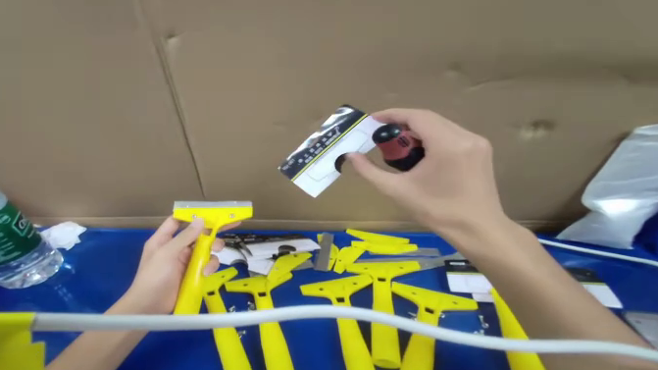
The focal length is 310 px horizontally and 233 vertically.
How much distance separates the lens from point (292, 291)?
16.53 inches

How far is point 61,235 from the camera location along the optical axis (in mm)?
471

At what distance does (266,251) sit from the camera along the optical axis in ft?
1.482

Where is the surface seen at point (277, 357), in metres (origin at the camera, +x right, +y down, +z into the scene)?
(-0.054, 0.250, 0.318)

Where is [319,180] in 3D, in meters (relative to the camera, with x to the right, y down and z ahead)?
(-0.011, -0.005, 0.326)

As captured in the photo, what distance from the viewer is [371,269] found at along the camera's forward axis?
471 millimetres

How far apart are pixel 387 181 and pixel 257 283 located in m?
0.271

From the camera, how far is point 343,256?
0.503 meters

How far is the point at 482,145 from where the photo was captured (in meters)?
0.270

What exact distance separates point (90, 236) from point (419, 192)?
611mm

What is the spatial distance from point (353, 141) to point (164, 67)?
0.260m

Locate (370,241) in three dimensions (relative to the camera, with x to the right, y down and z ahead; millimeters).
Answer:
(65, 127, 546)

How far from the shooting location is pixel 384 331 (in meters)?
0.372

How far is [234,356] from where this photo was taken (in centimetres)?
31.0

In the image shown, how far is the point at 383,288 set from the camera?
0.439 metres
